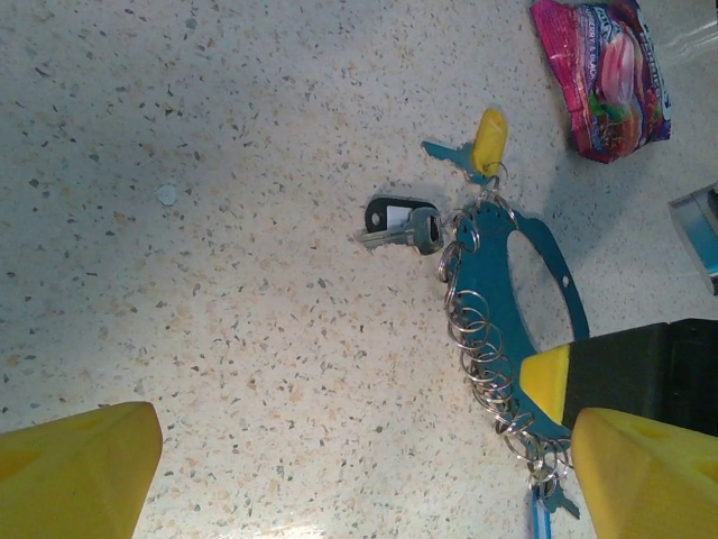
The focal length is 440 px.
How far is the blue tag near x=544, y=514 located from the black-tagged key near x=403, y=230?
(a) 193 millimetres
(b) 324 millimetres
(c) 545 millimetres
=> a
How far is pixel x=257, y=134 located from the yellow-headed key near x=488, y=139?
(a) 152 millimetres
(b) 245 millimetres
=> a
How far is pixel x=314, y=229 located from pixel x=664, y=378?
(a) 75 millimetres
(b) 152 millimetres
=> b
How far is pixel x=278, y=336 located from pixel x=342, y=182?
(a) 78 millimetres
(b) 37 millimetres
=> a
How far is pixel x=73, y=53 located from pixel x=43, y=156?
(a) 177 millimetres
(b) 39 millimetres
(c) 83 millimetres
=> b
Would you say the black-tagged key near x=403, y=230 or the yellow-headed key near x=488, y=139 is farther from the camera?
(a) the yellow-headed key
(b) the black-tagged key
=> a
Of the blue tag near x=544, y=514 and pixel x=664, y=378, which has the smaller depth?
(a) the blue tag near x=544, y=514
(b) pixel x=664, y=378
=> b
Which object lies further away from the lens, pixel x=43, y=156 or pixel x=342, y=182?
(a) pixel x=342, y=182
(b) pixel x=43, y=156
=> a
